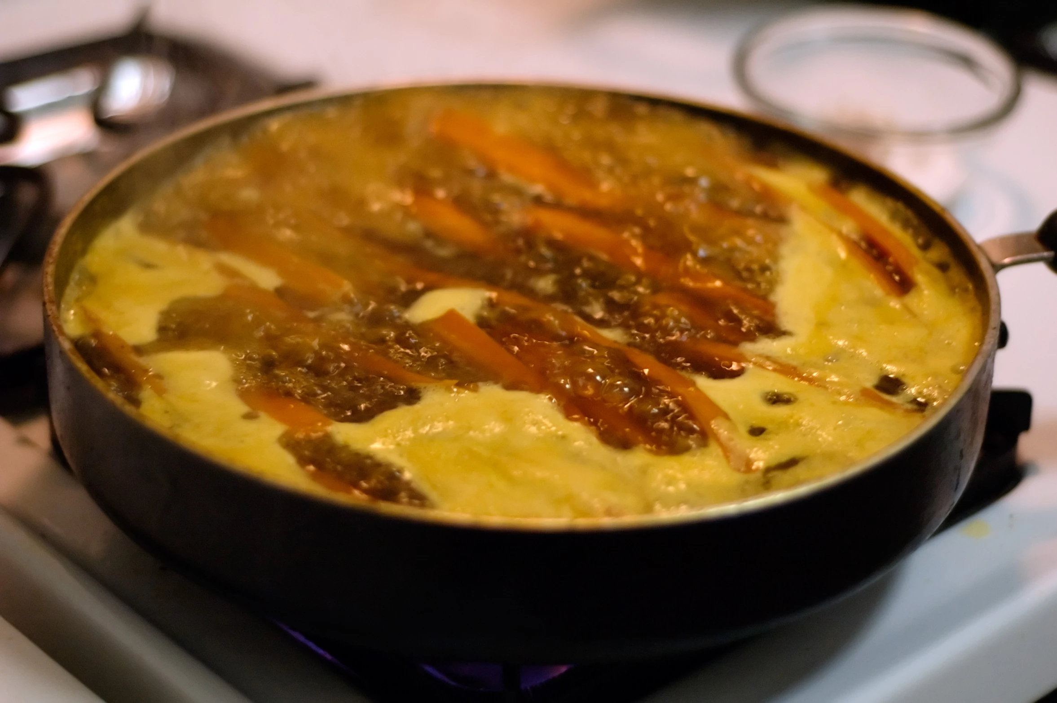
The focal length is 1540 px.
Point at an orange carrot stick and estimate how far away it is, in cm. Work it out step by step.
Location: (580, 330)
Opposite edges: (403, 273), (755, 466)
Apparent span = √((755 - 403)² + (466 - 273)²) = 401 px
True span ≈ 13.1 cm
Distance = focal length · true span / apparent span = 1540 · 13.1 / 401 = 50.3 cm
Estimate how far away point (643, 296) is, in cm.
54.9
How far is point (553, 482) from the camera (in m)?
0.44
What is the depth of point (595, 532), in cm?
39.6
